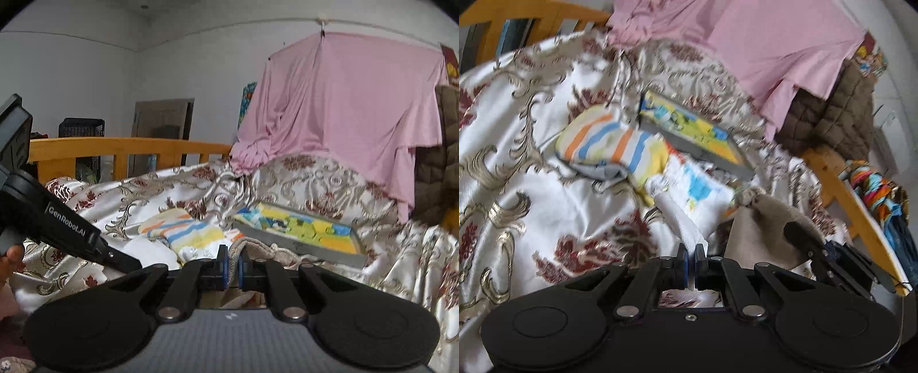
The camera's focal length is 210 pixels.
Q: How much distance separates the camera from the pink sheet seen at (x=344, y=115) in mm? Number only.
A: 1044
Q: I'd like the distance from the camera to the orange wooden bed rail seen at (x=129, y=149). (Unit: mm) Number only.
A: 630
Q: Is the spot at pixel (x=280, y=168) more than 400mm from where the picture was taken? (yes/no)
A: yes
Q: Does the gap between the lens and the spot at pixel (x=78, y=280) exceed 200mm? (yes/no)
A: yes
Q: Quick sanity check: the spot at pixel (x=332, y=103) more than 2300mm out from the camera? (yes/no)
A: no
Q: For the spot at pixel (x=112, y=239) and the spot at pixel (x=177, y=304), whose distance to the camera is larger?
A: spot at pixel (x=112, y=239)
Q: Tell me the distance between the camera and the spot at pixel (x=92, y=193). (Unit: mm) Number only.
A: 436
